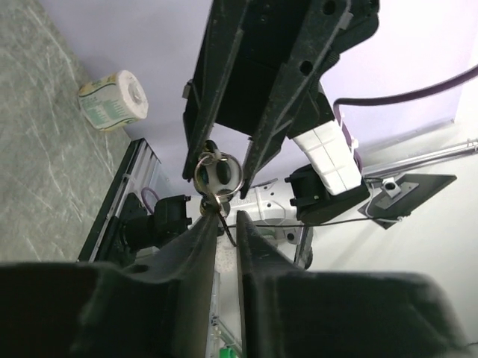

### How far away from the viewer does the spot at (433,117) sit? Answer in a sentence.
That's 32.3 inches.

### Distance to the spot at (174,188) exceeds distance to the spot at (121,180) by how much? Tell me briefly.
Roughly 10.2 inches farther from the camera.

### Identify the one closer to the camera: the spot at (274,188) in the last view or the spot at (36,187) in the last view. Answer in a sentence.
The spot at (36,187) in the last view is closer.

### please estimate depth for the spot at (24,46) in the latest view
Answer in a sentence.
The depth is 18.2 inches.

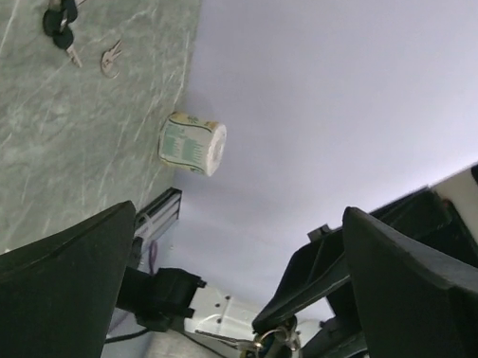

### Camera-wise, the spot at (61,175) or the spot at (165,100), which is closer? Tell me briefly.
Should be the spot at (61,175).

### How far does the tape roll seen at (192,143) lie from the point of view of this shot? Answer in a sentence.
It's 25.2 inches away.

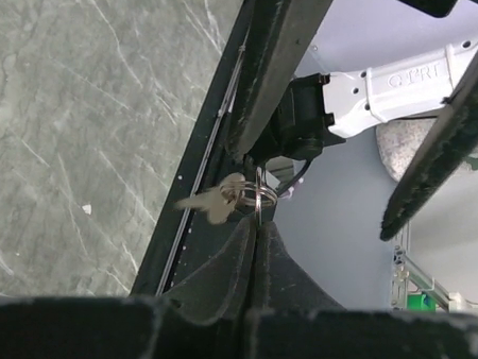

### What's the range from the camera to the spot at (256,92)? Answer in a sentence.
The depth is 4.4 inches.

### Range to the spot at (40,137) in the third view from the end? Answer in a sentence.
The depth is 17.5 inches.

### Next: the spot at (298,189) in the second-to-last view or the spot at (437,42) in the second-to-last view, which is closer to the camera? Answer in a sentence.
Pretty sure it's the spot at (437,42) in the second-to-last view.

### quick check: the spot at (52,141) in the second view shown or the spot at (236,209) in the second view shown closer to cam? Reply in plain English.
The spot at (52,141) in the second view shown, it seems.

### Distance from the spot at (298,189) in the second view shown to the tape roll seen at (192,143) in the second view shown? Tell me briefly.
~10.3 inches

